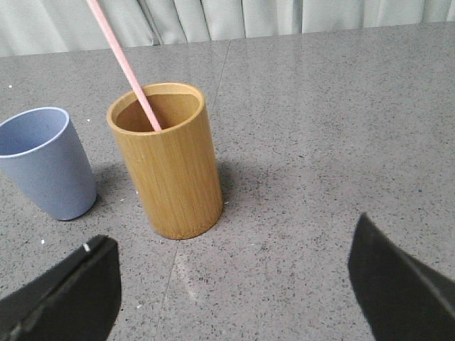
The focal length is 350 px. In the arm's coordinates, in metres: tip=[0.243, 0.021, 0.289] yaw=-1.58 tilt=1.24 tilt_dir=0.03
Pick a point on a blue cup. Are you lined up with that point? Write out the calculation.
Blue cup: at (43, 158)
Going straight down, the gripper lands: below the image
Gap right in the image ≈ -0.179 m
Gap up in the image ≈ 0.180 m
Image right, in the arm's axes = (cos(yaw), sin(yaw)) = (cos(-1.58), sin(-1.58)) = (-0.009, -1.000)
Image up, in the arm's axes = (-sin(yaw), cos(yaw)) = (1.000, -0.009)
Move = gap right · image right + gap up · image up = -0.179 · (-0.009, -1.000) + 0.180 · (1.000, -0.009) = (0.182, 0.177) m
Goal = tip + move = (0.243, 0.021) + (0.182, 0.177) = (0.425, 0.198) m
Length of the move = √(0.182² + 0.177²) = 0.254 m
Lined up (within 0.02 m)? 0.254 ≥ 0.02, so no
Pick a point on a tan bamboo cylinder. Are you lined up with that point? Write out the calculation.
Tan bamboo cylinder: at (171, 163)
Going straight down, the gripper lands: below the image
Gap right in the image ≈ -0.056 m
Gap up in the image ≈ 0.147 m
Image right, in the arm's axes = (cos(yaw), sin(yaw)) = (cos(-1.58), sin(-1.58)) = (-0.009, -1.000)
Image up, in the arm's axes = (-sin(yaw), cos(yaw)) = (1.000, -0.009)
Move = gap right · image right + gap up · image up = -0.056 · (-0.009, -1.000) + 0.147 · (1.000, -0.009) = (0.148, 0.055) m
Goal = tip + move = (0.243, 0.021) + (0.148, 0.055) = (0.391, 0.076) m
Length of the move = √(0.148² + 0.055²) = 0.158 m
Lined up (within 0.02 m)? 0.158 ≥ 0.02, so no
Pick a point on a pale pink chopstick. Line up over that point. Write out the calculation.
Pale pink chopstick: at (119, 55)
Going straight down, the gripper lands: below the image
Gap right in the image ≈ -0.095 m
Gap up in the image ≈ 0.221 m
Image right, in the arm's axes = (cos(yaw), sin(yaw)) = (cos(-1.58), sin(-1.58)) = (-0.009, -1.000)
Image up, in the arm's axes = (-sin(yaw), cos(yaw)) = (1.000, -0.009)
Move = gap right · image right + gap up · image up = -0.095 · (-0.009, -1.000) + 0.221 · (1.000, -0.009) = (0.222, 0.093) m
Goal = tip + move = (0.243, 0.021) + (0.222, 0.093) = (0.465, 0.114) m
Length of the move = √(0.222² + 0.093²) = 0.241 m
Lined up before moving (within 0.02 m)? 0.241 ≥ 0.02, so no
